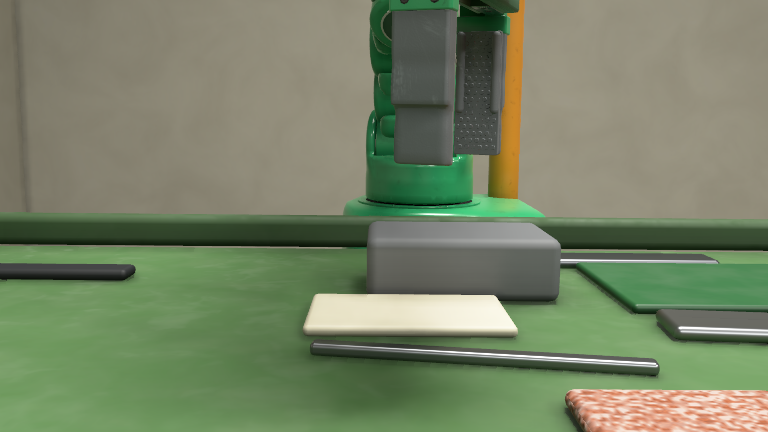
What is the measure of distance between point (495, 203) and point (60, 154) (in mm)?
3485

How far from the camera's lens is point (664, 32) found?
156.20 inches

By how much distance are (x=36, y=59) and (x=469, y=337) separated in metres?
4.079

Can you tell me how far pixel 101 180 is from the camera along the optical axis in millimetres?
4042

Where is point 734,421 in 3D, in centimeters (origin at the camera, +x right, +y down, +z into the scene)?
(15.5, 9.1, 32.3)

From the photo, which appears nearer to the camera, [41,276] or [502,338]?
[502,338]

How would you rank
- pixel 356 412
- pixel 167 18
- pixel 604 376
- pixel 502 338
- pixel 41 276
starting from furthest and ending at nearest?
1. pixel 167 18
2. pixel 41 276
3. pixel 502 338
4. pixel 604 376
5. pixel 356 412

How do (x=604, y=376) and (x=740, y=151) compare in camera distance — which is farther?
(x=740, y=151)

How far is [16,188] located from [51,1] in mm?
1018

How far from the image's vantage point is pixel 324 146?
4030 mm

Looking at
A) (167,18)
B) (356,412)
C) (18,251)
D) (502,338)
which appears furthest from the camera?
(167,18)

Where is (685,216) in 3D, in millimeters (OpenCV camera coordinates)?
(1688, 3, 4104)

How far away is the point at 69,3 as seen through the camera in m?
3.913

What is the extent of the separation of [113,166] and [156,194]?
0.908 feet

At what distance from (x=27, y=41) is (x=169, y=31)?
0.764 m

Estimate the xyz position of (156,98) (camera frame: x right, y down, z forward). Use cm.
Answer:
(-123.7, -63.9, 398.5)

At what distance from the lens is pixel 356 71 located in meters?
3.977

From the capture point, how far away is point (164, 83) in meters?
3.975

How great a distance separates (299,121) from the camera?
4.010m

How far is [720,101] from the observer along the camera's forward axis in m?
4.021

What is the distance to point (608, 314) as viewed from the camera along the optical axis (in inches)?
21.10

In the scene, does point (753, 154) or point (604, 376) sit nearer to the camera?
point (604, 376)

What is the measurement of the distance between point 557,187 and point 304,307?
368.1 centimetres
